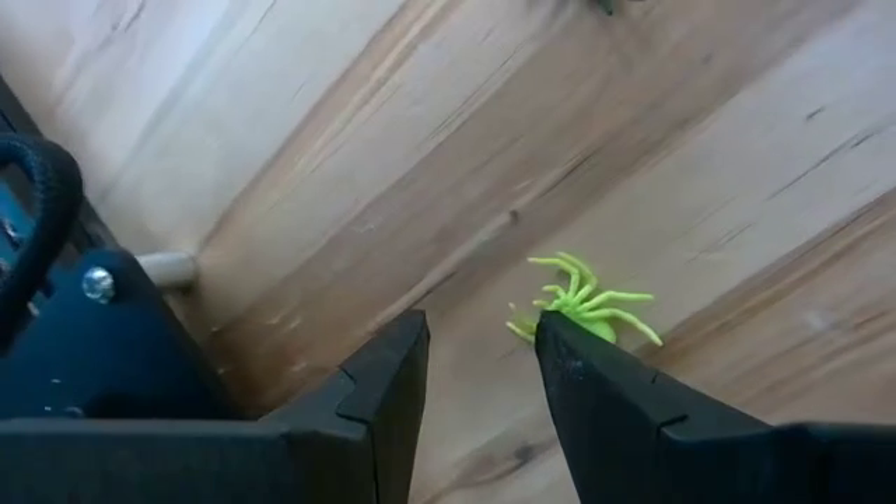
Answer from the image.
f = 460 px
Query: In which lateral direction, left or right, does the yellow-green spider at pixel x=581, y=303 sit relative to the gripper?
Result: Right, as far as I can tell.
